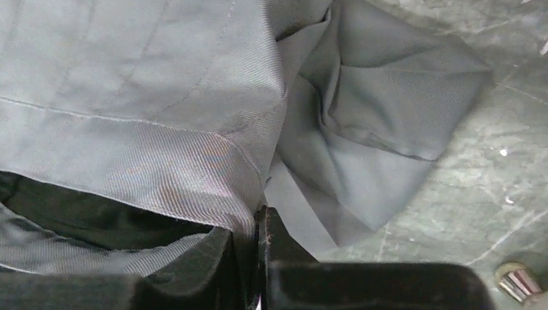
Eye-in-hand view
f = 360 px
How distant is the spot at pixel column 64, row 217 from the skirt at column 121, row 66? 0.102 meters
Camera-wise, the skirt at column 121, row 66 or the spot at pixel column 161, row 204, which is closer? The spot at pixel column 161, row 204
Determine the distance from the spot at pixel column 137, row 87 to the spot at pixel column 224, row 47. 0.050 meters
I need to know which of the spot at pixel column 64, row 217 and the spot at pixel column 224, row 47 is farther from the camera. The spot at pixel column 64, row 217
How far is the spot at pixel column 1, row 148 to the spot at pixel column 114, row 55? 0.082 meters
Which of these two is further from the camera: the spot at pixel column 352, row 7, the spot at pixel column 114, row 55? The spot at pixel column 352, row 7
